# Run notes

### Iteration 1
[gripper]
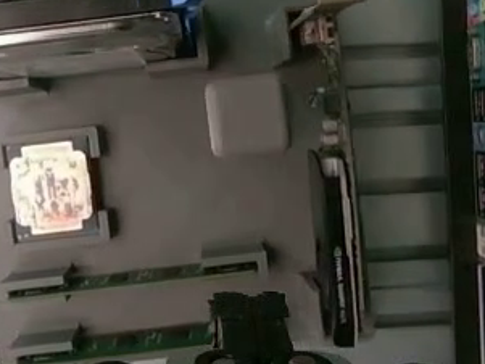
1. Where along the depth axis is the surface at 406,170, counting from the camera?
About 379 millimetres.
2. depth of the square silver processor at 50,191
Depth: 346 millimetres.

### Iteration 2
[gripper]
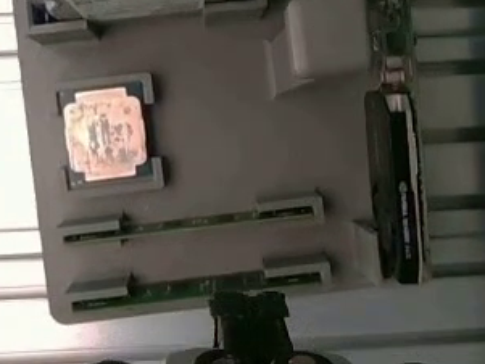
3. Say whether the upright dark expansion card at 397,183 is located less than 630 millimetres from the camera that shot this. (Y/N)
Y

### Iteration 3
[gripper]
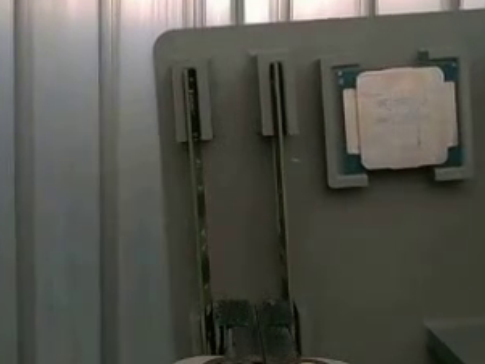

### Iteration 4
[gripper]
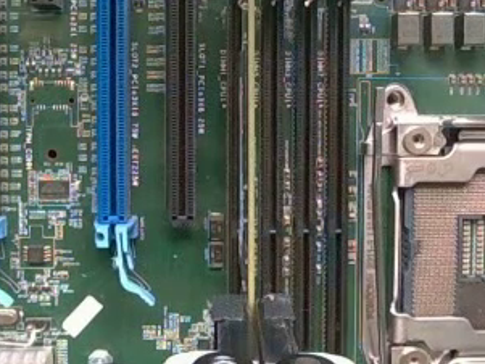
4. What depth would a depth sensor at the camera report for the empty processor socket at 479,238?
About 207 millimetres from the camera.
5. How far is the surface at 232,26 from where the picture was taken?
Depth: 194 millimetres.
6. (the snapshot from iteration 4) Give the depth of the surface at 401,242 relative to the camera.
205 millimetres from the camera.

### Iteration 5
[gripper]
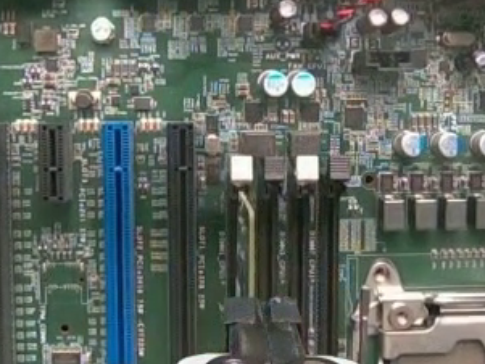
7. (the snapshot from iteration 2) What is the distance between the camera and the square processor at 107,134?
I'd say 344 millimetres.

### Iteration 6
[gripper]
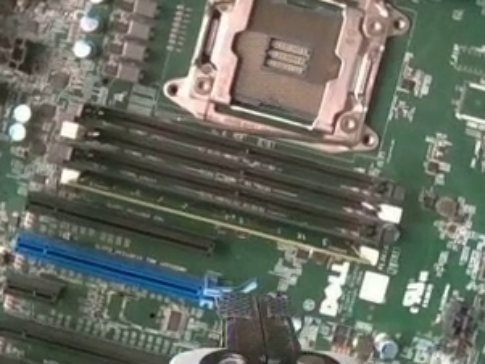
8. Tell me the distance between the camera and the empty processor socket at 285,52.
It's 294 millimetres away.
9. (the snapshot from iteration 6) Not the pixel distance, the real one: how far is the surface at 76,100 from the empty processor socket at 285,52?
It's about 101 millimetres.
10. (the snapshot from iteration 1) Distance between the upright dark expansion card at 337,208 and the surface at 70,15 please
Straight line: 151 millimetres.
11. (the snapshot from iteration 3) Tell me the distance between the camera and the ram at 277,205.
Looks like 289 millimetres.
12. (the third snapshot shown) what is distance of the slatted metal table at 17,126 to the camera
It's 289 millimetres away.
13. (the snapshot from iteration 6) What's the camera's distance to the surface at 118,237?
Close to 304 millimetres.
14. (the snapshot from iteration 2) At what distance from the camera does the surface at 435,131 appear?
About 378 millimetres from the camera.
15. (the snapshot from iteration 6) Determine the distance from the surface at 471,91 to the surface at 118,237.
Roughly 181 millimetres.
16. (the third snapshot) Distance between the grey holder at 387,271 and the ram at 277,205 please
Approximately 59 millimetres.
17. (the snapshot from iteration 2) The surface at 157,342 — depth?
Maybe 378 millimetres.
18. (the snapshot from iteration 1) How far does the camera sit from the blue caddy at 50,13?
209 millimetres, roughly.
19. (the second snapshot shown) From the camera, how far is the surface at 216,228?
Roughly 365 millimetres.
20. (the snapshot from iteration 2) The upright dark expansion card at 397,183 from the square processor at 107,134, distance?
Around 155 millimetres, point to point.
